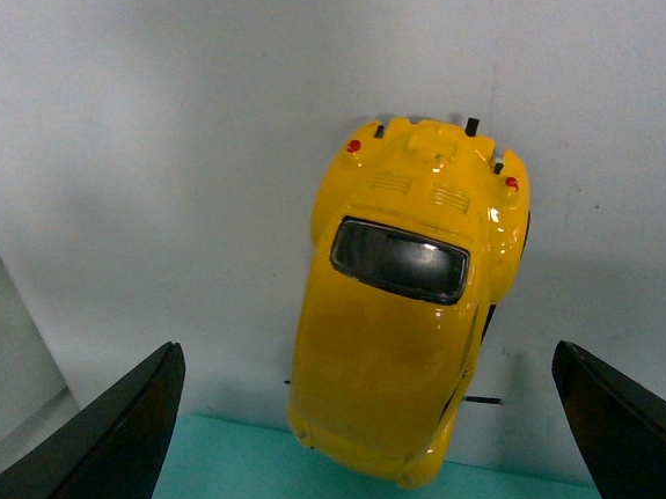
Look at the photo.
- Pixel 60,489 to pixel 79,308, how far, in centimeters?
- 14.0 centimeters
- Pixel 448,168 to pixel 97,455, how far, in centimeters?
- 7.3 centimeters
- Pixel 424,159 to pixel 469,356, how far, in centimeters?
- 3.7 centimeters
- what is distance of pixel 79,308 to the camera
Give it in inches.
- 7.2 inches
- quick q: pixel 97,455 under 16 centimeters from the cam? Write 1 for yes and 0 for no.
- 1
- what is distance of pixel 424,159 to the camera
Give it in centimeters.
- 8.4 centimeters
